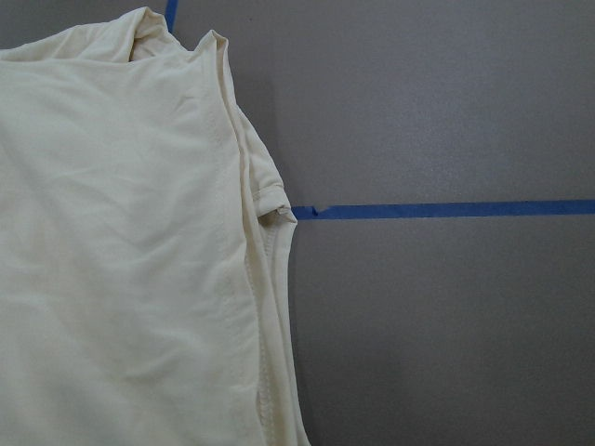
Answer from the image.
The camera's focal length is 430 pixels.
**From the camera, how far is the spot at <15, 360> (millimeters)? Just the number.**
254

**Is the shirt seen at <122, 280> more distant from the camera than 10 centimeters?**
Yes.

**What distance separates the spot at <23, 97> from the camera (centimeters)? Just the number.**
35.6

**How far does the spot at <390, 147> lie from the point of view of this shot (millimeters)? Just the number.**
305

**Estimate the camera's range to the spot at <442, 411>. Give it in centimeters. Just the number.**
23.3

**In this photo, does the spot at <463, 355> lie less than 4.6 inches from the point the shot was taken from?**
No.

